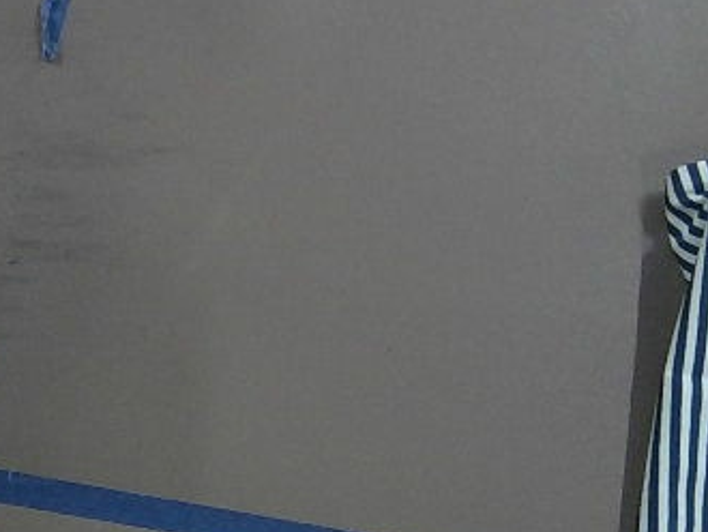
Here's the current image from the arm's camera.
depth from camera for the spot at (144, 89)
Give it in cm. The spot at (144, 89) has a depth from the camera of 34.6 centimetres.
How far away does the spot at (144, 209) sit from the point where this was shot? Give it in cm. The spot at (144, 209) is at a depth of 33.0 centimetres.
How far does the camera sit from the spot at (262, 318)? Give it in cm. The camera sees the spot at (262, 318) at a depth of 32.3 centimetres.
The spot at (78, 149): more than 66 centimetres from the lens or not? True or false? false
